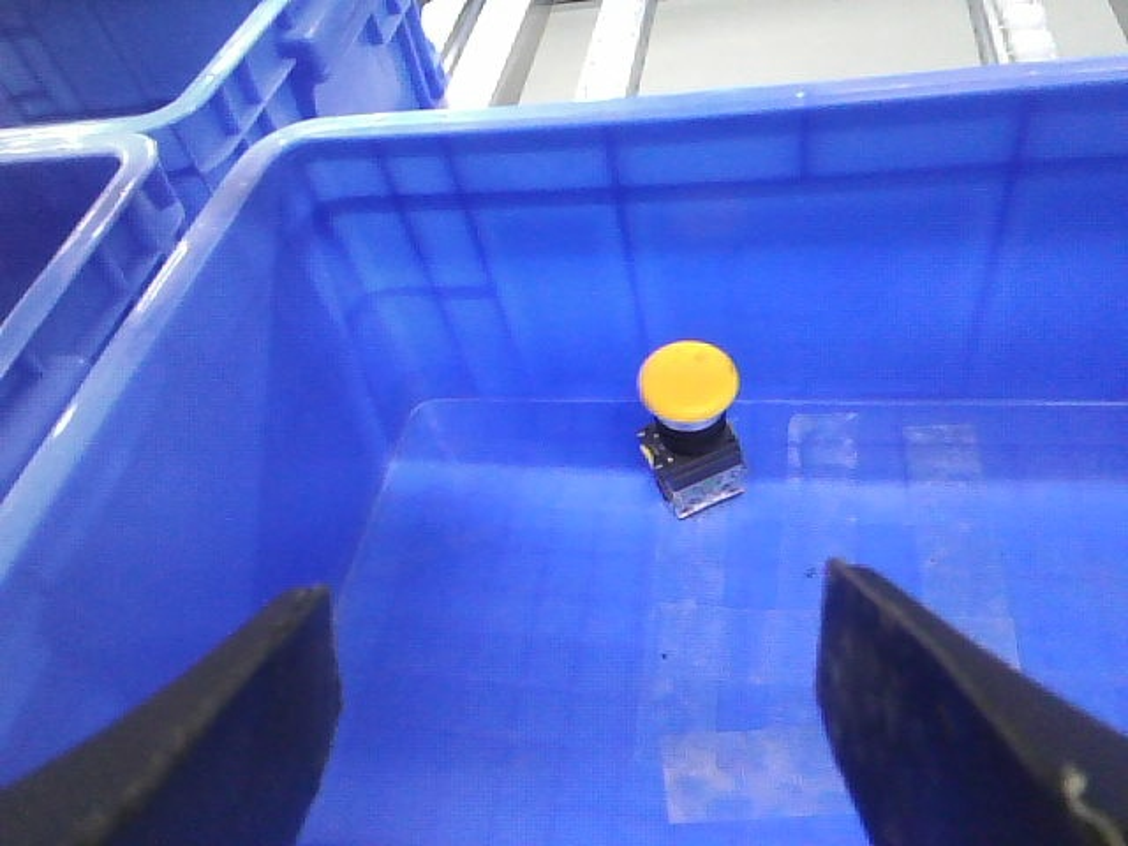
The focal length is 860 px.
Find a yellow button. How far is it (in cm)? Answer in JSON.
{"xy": [688, 379], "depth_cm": 31.5}
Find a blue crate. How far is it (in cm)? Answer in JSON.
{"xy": [365, 392], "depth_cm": 39.1}
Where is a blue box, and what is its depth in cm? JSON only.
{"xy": [92, 215], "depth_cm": 31.6}
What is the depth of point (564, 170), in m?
0.312
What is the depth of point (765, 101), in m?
0.281
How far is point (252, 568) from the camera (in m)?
0.312
